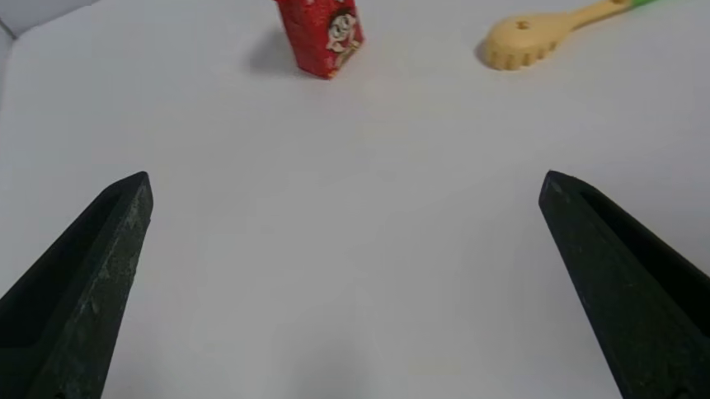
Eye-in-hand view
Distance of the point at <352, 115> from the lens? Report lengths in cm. 37.1 centimeters.
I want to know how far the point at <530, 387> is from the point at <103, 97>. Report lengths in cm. 39.2 centimeters.
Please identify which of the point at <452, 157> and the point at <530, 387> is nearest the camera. The point at <530, 387>.
